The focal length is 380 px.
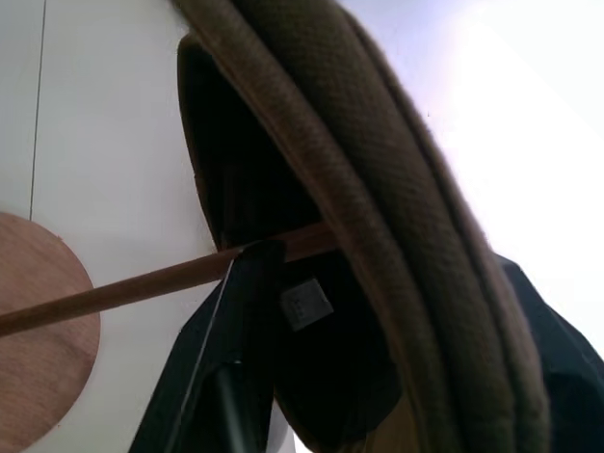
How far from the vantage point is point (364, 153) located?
0.058 meters

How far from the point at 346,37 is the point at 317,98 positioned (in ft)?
0.035

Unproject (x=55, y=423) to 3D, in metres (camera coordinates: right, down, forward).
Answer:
(-0.156, 0.125, 0.236)

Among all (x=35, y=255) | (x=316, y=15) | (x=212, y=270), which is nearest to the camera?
(x=316, y=15)

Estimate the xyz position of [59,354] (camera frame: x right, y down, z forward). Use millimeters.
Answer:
(-160, 84, 246)

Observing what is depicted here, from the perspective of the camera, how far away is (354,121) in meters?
0.057

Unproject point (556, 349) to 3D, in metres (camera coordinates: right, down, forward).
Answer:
(0.043, 0.021, 0.063)

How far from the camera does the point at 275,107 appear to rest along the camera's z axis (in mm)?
58

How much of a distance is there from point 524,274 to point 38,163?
0.319 metres

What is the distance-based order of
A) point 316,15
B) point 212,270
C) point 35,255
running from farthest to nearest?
1. point 35,255
2. point 212,270
3. point 316,15

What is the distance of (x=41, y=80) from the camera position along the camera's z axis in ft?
0.980

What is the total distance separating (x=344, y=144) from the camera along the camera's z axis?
2.29 inches

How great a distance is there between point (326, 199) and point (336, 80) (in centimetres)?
1.8

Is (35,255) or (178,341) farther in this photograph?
(35,255)

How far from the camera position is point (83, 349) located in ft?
0.858

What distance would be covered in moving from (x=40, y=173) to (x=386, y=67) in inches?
11.79

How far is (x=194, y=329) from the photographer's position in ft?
0.225

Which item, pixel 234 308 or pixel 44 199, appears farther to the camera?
pixel 44 199

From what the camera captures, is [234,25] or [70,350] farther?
[70,350]

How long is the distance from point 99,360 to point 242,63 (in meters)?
0.291

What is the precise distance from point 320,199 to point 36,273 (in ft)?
0.848

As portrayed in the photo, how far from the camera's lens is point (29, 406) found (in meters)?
0.223

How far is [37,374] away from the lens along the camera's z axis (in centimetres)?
23.1
